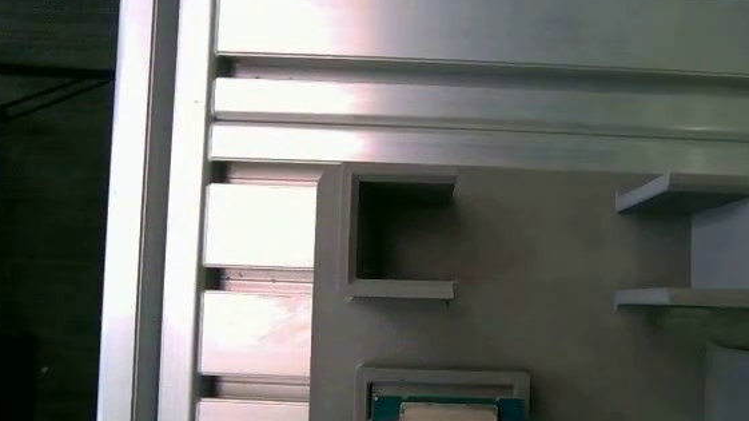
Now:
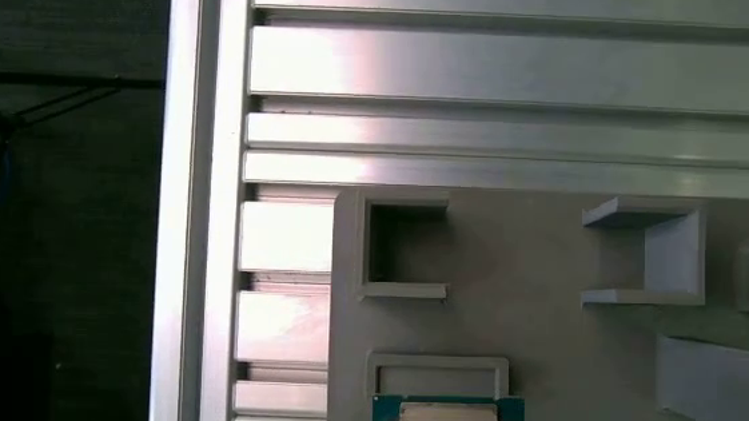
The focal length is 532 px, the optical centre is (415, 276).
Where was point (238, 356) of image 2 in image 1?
[202, 368]
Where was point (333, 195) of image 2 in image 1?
[316, 176]
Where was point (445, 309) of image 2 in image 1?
[451, 312]
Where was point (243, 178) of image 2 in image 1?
[209, 155]
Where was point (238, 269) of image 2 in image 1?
[203, 264]
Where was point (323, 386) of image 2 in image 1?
[305, 405]
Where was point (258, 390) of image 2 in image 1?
[227, 410]
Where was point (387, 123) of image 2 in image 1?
[381, 90]
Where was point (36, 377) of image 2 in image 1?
[21, 381]
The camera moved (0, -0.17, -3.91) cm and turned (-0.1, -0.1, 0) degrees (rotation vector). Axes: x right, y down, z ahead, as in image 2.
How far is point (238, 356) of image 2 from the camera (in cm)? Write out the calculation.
In image 1: (202, 368)
Lens distortion: small
Without the rotation = (202, 368) rotated by (0.1, 0.1, 0) degrees = (203, 367)
Disparity in x = 203 - 238 = -35 px
Pixels from centre = 203 - 415 = -212 px
Depth = (focal length * move right - pixels from centre * move ahead) / disparity = (532 * 0 - (-212) * (-3.91)) / (-35) = (0 - 828.92) / (-35) = -828.92 / (-35) = 23.7 cm
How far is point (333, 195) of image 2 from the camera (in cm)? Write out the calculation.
In image 1: (316, 176)
Lens distortion: small
Without the rotation = (316, 176) rotated by (0.1, 0.1, 0) degrees = (317, 175)
Disparity in y = 175 - 195 = -20 px
Pixels from centre = 175 - 276 = -101 px
Depth = (focal length * move down - pixels from centre * move ahead) / disparity = (532 * (-0.17) - (-101) * (-3.91)) / (-20) = (-90.44 - 394.91) / (-20) = -485.35 / (-20) = 24.3 cm
